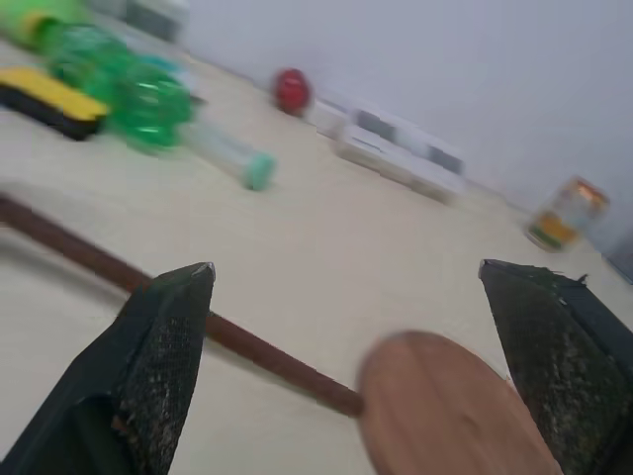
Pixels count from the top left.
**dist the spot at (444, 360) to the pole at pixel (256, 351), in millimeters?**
140 millimetres

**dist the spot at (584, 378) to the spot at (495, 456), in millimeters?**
195 millimetres

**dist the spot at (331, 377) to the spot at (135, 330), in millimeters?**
178 millimetres

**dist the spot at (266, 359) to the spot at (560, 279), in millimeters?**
151 millimetres

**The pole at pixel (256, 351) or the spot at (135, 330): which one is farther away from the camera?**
the pole at pixel (256, 351)

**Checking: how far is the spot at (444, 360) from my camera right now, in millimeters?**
268 millimetres

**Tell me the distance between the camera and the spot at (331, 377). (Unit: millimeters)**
227 millimetres

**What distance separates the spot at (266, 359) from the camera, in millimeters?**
197 millimetres

